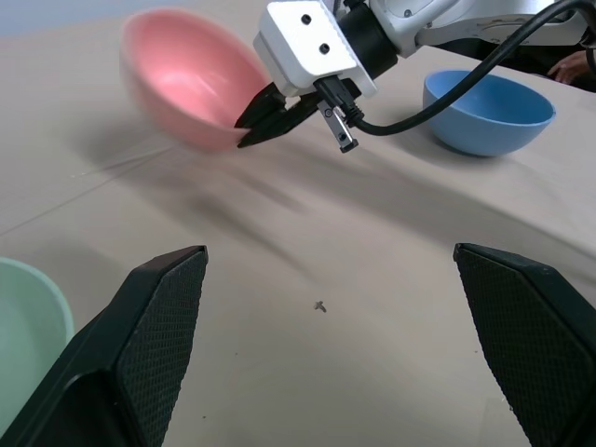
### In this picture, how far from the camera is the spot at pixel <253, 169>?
348 mm

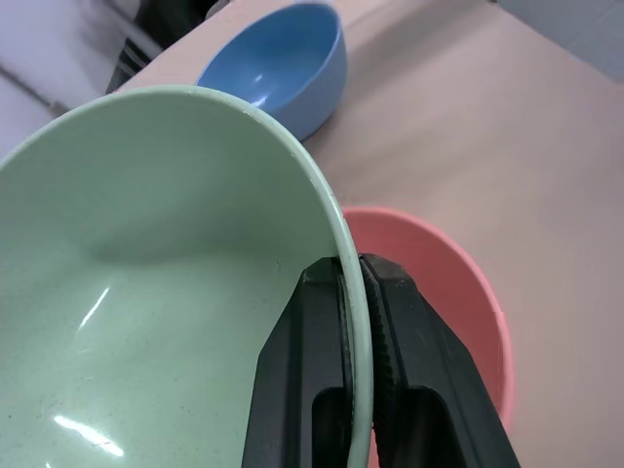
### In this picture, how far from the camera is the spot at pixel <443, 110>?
266 mm

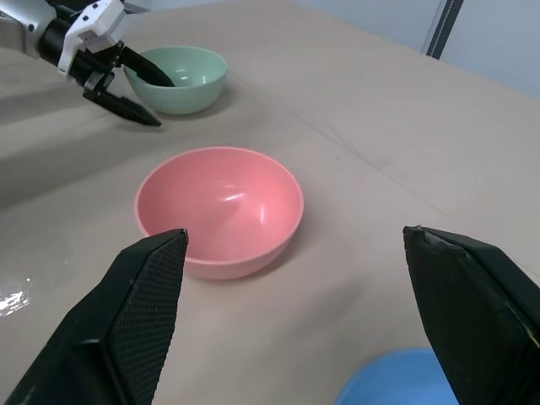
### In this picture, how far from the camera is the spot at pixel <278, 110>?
471 mm

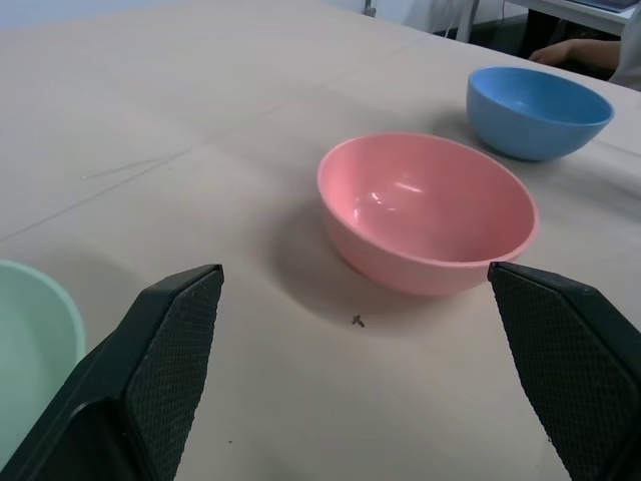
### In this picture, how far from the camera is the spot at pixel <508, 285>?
93 mm

